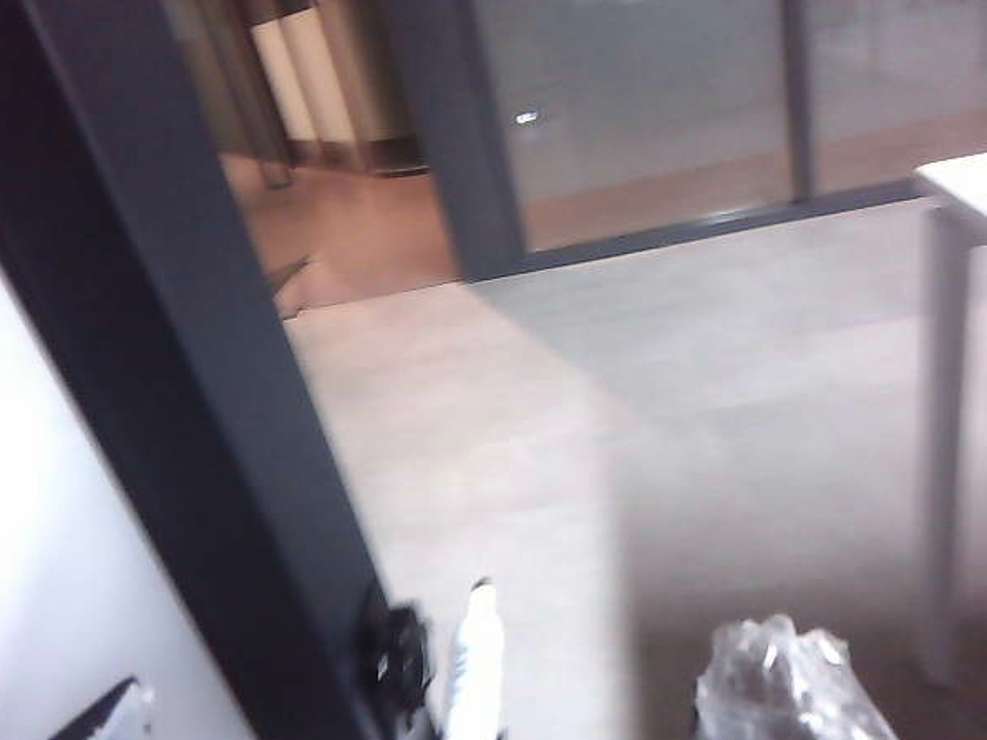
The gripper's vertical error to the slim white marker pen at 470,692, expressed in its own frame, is 11 centimeters down.
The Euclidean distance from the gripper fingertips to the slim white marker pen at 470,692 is 14 centimeters.
